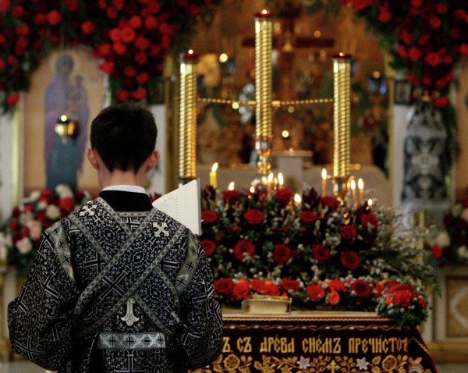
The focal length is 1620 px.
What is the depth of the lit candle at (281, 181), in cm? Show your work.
Opposite edges: (280, 172), (281, 188)
True size ~ 8.6 cm
Size in pixels = sqrt((281 - 280)**2 + (188 - 172)**2) = 16 px
Distance from the camera = focal length * true size / size in pixels = 1620 * 8.6 / 16 = 870.8 cm
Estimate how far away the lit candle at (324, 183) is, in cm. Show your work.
Opposite edges: (324, 168), (324, 195)
True size ~ 14.6 cm
Size in pixels = 195 - 168 = 27 px
Distance from the camera = focal length * true size / size in pixels = 1620 * 14.6 / 27 = 876.0 cm
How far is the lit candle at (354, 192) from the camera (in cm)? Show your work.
Opposite edges: (352, 178), (354, 203)
True size ~ 12.8 cm
Size in pixels = sqrt((354 - 352)**2 + (203 - 178)**2) = 25 px
Distance from the camera = focal length * true size / size in pixels = 1620 * 12.8 / 25 = 829.4 cm
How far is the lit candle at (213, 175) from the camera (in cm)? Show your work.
Opposite edges: (215, 162), (214, 188)
True size ~ 14.1 cm
Size in pixels = sqrt((215 - 214)**2 + (188 - 162)**2) = 26 px
Distance from the camera = focal length * true size / size in pixels = 1620 * 14.1 / 26 = 878.5 cm
